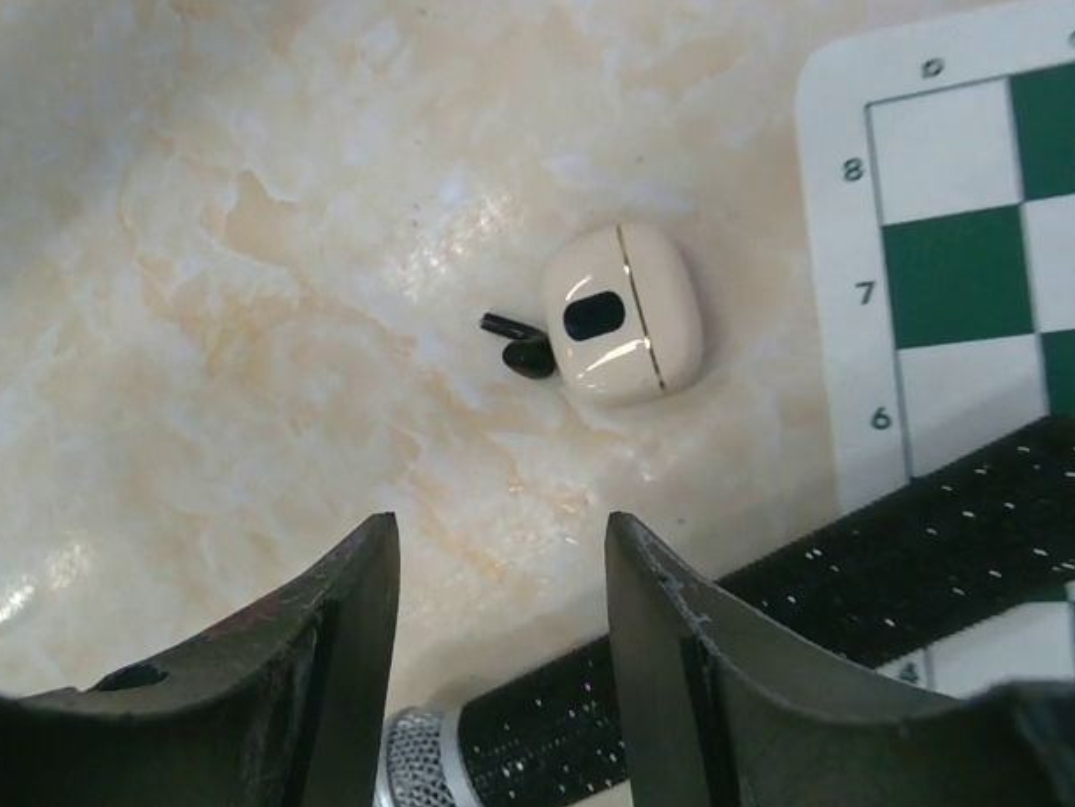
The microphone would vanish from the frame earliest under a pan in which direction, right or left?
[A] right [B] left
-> B
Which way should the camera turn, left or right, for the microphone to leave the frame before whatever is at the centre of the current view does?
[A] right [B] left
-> B
